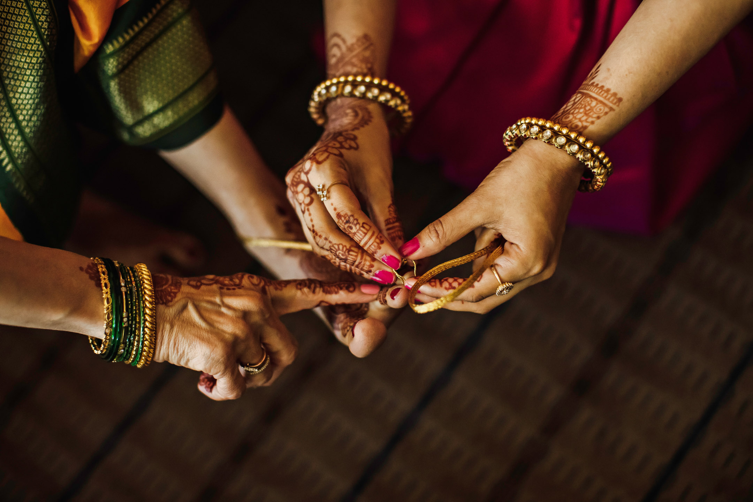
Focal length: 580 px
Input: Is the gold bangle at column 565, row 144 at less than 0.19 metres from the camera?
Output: no
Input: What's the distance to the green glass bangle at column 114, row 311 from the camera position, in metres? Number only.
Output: 0.346
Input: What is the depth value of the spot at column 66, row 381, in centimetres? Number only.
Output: 54.1
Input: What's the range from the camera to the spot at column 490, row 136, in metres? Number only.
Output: 0.501
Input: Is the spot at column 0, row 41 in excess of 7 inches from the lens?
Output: yes
